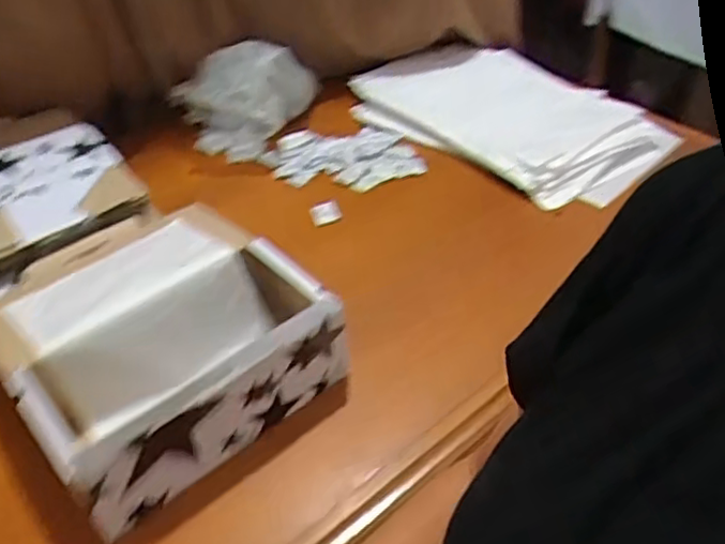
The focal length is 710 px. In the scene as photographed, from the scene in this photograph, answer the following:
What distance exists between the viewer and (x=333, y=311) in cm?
69.7

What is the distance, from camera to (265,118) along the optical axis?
43.15 inches

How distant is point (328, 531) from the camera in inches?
25.20

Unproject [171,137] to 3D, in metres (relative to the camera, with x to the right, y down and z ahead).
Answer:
(-0.313, -0.220, 1.166)

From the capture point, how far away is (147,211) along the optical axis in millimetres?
875

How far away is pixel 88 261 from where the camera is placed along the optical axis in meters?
0.796

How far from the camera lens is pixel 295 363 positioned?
2.269 ft

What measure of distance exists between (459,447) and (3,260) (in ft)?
1.862

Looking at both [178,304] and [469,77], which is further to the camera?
[469,77]

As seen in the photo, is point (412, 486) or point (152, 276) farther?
point (152, 276)

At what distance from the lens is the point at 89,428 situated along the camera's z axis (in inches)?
28.05

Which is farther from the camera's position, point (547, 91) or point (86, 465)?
point (547, 91)

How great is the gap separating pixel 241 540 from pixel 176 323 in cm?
23.4

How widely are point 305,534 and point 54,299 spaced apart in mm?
353

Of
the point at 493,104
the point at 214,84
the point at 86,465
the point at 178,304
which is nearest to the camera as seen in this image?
the point at 86,465

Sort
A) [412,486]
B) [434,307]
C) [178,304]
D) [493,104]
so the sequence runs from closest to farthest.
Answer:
[412,486]
[178,304]
[434,307]
[493,104]

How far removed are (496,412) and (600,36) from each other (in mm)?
1048

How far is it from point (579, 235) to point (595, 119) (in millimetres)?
263

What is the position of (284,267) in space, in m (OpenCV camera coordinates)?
(-0.083, -0.005, 0.757)

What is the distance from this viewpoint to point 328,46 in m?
1.142

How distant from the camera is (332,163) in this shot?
107.2cm

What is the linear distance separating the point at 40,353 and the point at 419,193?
54.9 cm

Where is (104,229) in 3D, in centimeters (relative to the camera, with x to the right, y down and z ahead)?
(-30.3, -5.0, 83.6)
